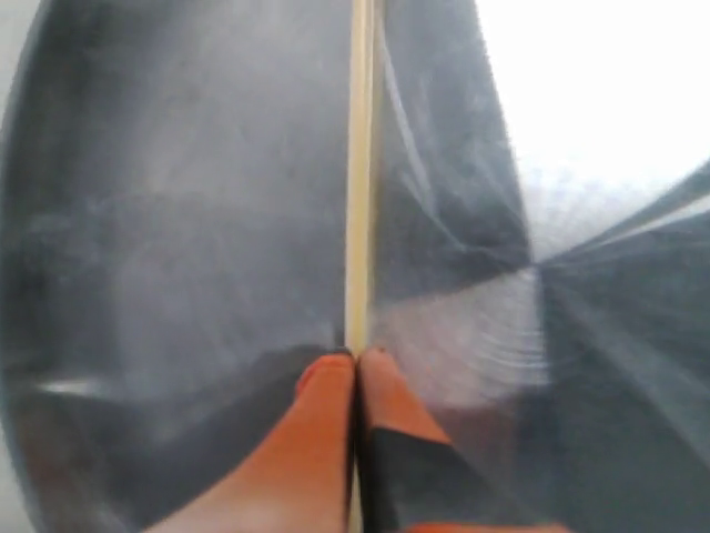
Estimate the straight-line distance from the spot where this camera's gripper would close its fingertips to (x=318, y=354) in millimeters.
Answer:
16

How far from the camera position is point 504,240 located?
12.6 centimetres

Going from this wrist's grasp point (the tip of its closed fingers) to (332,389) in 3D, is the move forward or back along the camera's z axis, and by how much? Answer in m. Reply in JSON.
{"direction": "back", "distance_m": 0.025}

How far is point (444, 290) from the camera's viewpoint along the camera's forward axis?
129 millimetres

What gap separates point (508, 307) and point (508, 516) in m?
0.066

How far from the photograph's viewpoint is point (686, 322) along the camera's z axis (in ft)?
0.385

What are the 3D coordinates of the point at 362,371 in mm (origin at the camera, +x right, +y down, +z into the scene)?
(2, 24, 103)

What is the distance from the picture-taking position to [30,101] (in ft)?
0.477

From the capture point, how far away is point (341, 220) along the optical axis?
0.428 feet

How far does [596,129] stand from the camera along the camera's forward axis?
12.1 centimetres

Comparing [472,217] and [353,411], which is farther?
[472,217]

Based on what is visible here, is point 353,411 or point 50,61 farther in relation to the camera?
point 50,61

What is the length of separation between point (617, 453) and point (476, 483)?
0.066 m

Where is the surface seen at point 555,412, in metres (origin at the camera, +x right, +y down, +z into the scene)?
(0.045, 0.038, 0.122)

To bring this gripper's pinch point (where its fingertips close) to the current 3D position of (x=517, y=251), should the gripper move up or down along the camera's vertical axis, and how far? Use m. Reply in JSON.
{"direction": "up", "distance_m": 0.030}

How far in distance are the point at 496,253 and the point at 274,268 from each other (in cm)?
5.3

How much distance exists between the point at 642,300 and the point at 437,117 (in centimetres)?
6.1

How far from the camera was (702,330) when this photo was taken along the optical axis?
0.382 ft

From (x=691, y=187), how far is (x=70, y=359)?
154 mm

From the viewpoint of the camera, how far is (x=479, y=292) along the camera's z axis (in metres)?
0.127

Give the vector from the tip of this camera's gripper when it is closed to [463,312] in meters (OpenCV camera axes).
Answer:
(0.024, -0.016, 0.008)

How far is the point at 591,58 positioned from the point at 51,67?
13.2 centimetres

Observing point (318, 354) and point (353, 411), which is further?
point (318, 354)

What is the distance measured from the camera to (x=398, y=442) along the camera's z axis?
8.0 cm

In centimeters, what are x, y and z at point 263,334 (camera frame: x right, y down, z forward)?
(-2.2, 2.3, 13.4)
